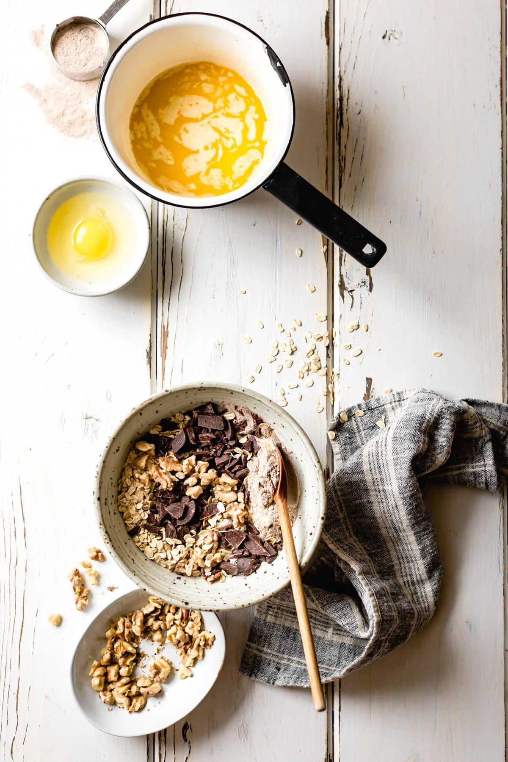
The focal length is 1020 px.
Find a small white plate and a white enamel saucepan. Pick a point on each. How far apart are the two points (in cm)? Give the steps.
Small white plate: at (171, 688), depth ≈ 100.7 cm
White enamel saucepan: at (263, 81), depth ≈ 99.0 cm
Difference across the image ≈ 60.3 cm
Depth difference = 100.7 − 99.0 = 1.7 cm
Distance = √(difference across the image² + depth difference²) = √(60.3² + 1.7²) = 60.3 cm
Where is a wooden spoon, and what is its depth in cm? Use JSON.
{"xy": [299, 589], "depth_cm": 90.1}
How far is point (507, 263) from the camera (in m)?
1.057
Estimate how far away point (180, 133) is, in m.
1.010
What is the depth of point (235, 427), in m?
0.967
